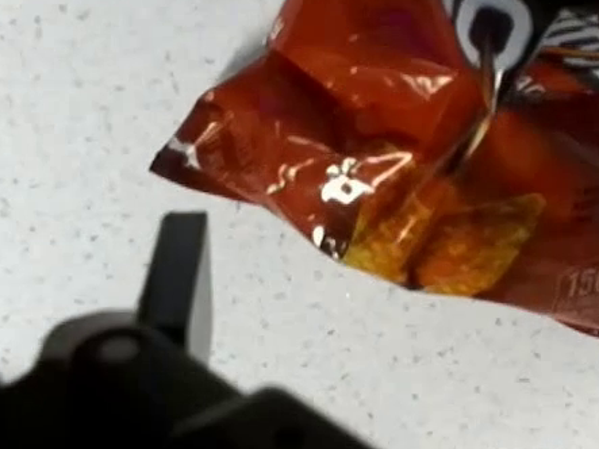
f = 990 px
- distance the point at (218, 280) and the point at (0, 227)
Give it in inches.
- 2.6 in
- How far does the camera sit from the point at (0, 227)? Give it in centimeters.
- 28.8 cm
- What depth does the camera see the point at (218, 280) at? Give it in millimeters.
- 292 mm
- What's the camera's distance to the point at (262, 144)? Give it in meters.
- 0.229 m
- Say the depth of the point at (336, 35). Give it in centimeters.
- 21.7 cm
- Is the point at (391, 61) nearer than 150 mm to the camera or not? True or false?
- False
